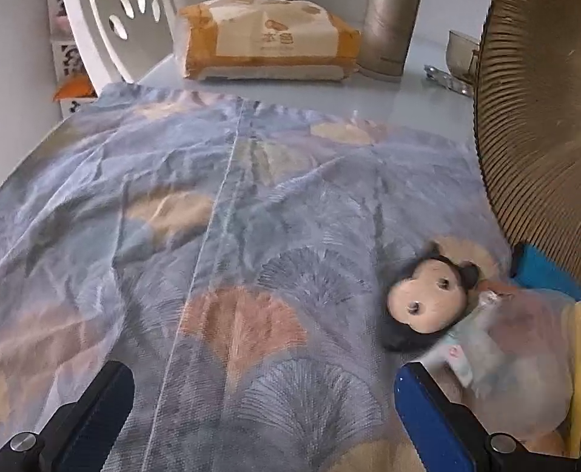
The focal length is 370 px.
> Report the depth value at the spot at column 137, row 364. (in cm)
13.0 cm
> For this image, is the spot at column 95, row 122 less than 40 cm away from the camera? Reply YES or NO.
YES
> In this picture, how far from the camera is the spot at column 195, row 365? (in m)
0.135 m
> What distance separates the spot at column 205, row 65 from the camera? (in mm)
342 mm
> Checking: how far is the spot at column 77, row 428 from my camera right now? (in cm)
6.8 cm
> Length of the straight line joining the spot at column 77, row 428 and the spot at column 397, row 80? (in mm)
510 mm
